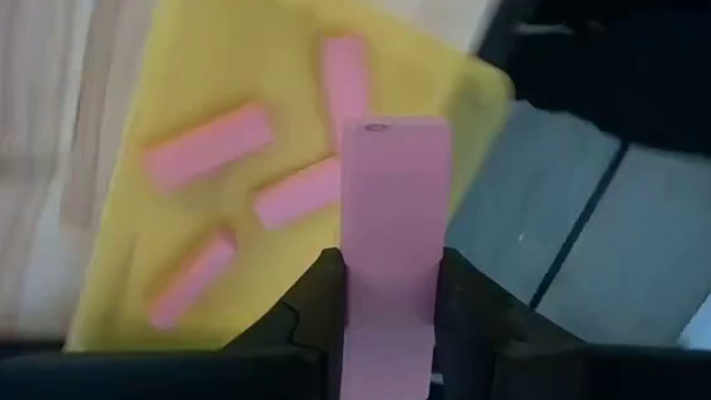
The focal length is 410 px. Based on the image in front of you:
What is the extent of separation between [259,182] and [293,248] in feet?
0.199

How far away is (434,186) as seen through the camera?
94 mm

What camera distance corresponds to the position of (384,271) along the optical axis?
0.098 metres

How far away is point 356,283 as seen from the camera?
0.323 feet

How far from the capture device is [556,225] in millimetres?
1665

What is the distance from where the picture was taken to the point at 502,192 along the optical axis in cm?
150.7

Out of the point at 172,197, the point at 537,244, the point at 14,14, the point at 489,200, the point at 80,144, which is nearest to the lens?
the point at 14,14

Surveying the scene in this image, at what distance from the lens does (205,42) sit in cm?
22.7

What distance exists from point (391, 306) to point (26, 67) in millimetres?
223

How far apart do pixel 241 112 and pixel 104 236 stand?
0.118m

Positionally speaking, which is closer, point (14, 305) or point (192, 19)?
point (192, 19)

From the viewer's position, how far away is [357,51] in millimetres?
259

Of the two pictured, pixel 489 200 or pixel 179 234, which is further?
pixel 489 200

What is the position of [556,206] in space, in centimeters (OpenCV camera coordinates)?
(78.5, 2.5, 161.7)

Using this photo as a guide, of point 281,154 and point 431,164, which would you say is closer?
point 431,164

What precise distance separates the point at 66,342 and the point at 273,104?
0.213m

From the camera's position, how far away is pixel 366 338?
0.103 meters

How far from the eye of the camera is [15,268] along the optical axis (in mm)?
240

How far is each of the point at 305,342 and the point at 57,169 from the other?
23.4 cm

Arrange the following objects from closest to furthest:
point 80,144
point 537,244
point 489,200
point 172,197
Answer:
point 80,144 → point 172,197 → point 489,200 → point 537,244

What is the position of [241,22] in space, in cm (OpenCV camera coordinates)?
(-6.4, -10.0, 23.0)

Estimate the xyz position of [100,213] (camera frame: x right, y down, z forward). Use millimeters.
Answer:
(-155, 8, 245)

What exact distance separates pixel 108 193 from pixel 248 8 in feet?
0.449
